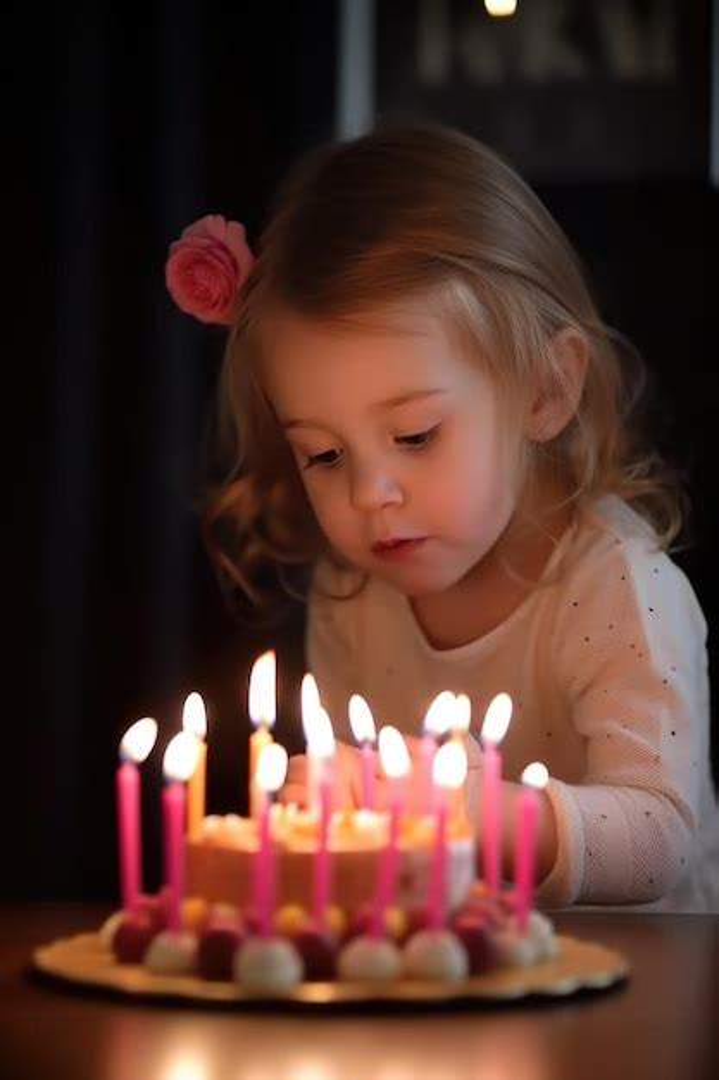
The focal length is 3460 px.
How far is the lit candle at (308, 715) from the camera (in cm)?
153.0
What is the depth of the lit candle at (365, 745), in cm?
156.2
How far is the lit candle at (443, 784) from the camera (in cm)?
143.1
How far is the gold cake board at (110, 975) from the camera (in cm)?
139.0
